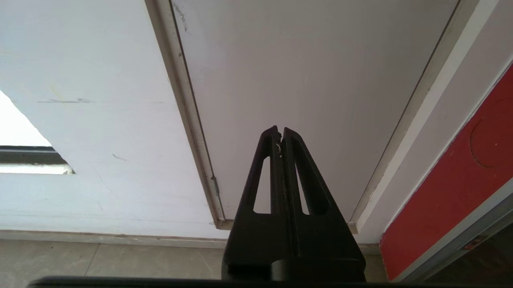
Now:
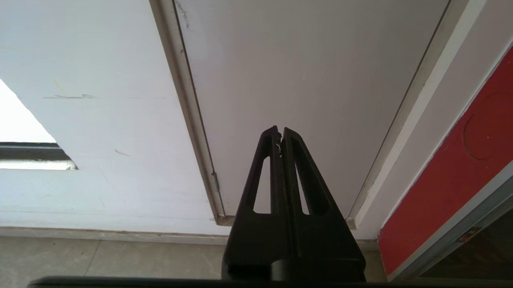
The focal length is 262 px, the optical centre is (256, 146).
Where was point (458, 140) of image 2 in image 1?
[464, 146]
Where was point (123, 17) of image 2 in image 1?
[118, 20]
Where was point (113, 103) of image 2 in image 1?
[110, 108]
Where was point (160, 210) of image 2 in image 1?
[159, 214]
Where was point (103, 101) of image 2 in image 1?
[99, 105]
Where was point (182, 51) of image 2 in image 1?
[180, 54]
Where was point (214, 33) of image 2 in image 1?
[213, 36]
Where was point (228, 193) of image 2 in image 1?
[228, 197]
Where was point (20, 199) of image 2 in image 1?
[17, 203]
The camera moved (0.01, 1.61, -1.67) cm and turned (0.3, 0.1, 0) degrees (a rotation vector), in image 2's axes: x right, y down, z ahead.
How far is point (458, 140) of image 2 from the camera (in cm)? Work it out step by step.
Same point in image 1: (464, 146)
Lens distortion: small
With the camera's turn undone = (464, 146) rotated by (-0.3, -0.1, 0) degrees = (463, 147)
Disparity in y = 147 - 140 = 7 px, too small to triangulate
Depth: about 60.7 cm
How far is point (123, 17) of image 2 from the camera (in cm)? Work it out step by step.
Same point in image 1: (118, 20)
Lens distortion: small
With the camera's turn undone = (118, 20) rotated by (-0.3, -0.1, 0) degrees = (118, 22)
Disparity in x = 118 - 123 = -5 px, too small to triangulate
Depth: about 49.1 cm
